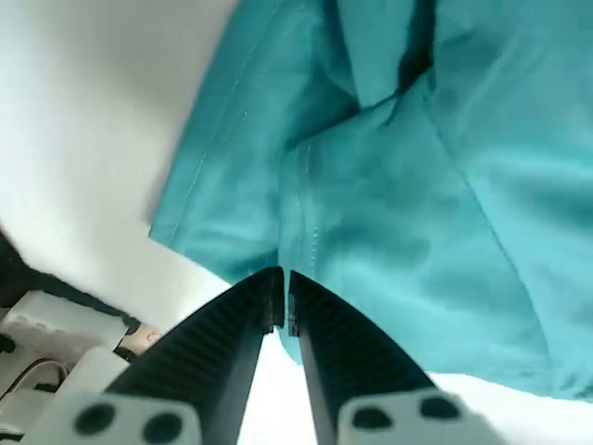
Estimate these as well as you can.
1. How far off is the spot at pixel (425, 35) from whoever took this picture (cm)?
I'd estimate 11.0 cm.
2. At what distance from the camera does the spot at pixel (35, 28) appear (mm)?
The depth is 139 mm.
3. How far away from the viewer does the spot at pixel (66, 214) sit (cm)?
Maybe 18.8 cm.
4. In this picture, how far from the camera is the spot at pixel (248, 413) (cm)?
Roughly 25.3 cm.
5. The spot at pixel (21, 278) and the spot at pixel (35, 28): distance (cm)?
I'd say 14.0 cm.
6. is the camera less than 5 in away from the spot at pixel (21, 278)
no
